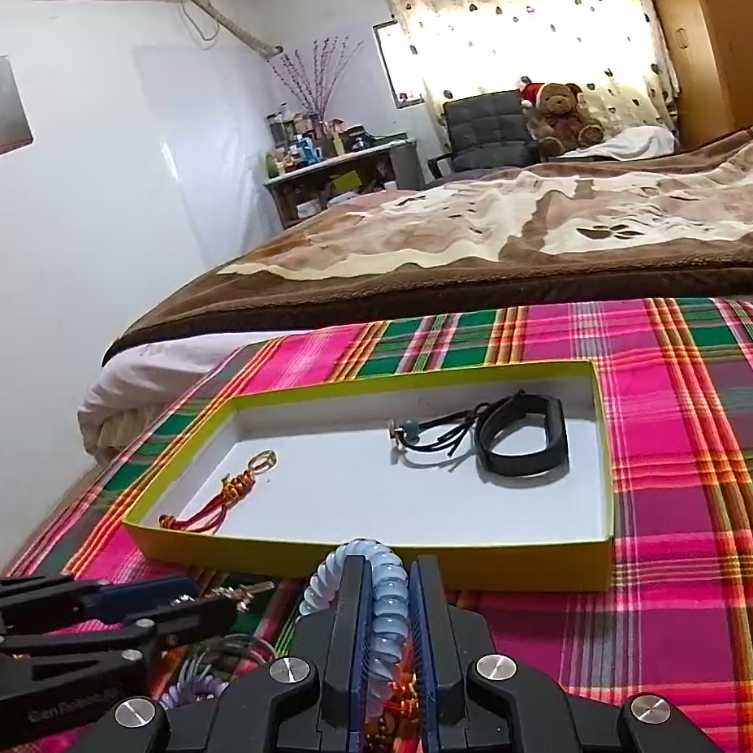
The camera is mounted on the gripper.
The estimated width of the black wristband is 0.05 m.
